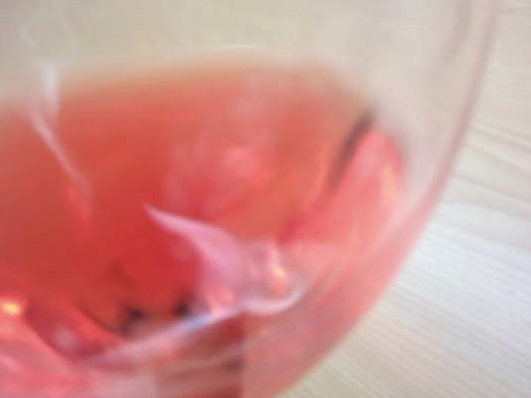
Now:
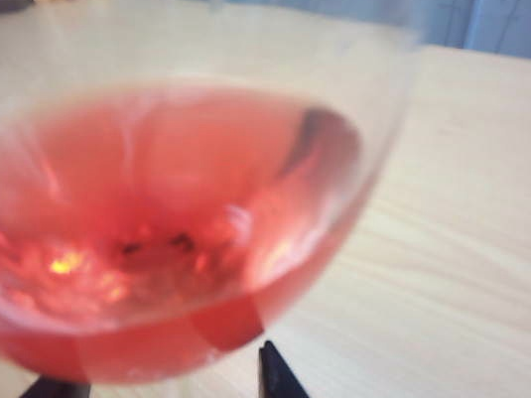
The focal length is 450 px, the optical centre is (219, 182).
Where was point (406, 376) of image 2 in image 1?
[446, 323]
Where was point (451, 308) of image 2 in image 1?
[498, 247]
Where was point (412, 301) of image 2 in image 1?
[459, 242]
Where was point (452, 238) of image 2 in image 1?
[509, 161]
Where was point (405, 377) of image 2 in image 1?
[445, 324]
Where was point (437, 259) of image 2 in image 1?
[490, 190]
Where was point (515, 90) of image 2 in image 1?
out of view
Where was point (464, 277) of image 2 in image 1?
[517, 209]
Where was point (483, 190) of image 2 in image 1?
out of view
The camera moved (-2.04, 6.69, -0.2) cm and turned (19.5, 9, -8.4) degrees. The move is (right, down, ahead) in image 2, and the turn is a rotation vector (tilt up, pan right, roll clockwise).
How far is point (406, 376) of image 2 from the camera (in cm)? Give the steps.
Match in image 1: (446, 323)
Lens distortion: small
Corrected for the turn = (446, 323) rotated by (-19.5, -9, 8.4) degrees = (360, 535)
Disparity in y = 535 − 376 = 159 px
Pixels from centre = 535 − 182 = 353 px
Depth = (focal length × move down − pixels from centre × move ahead) / disparity = (450 × 6.69 − 353 × (-0.2)) / 159 = (3010.5 − (-70.6)) / 159 = 3081.1 / 159 = 19.4 cm
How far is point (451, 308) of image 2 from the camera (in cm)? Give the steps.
Match in image 1: (498, 247)
Lens distortion: small
Corrected for the turn = (498, 247) rotated by (-19.5, -9, 8.4) degrees = (412, 444)
Disparity in y = 444 − 308 = 136 px
Pixels from centre = 444 − 182 = 262 px
Depth = (focal length × move down − pixels from centre × move ahead) / disparity = (450 × 6.69 − 262 × (-0.2)) / 136 = (3010.5 − (-52.4)) / 136 = 3062.9 / 136 = 22.5 cm
